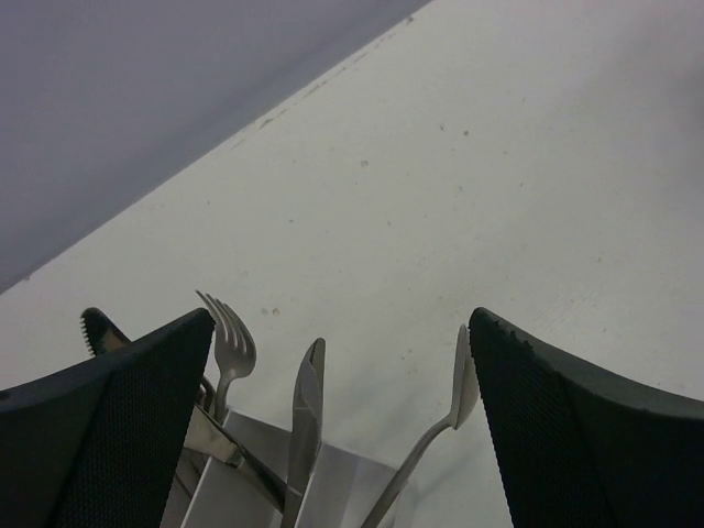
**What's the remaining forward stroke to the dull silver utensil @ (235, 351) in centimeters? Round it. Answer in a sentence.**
The fingertips would draw even with the dull silver utensil @ (235, 351) after a forward move of 3 centimeters.

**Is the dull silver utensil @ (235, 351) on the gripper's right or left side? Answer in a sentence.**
To line up with the dull silver utensil @ (235, 351), the gripper must shift left.

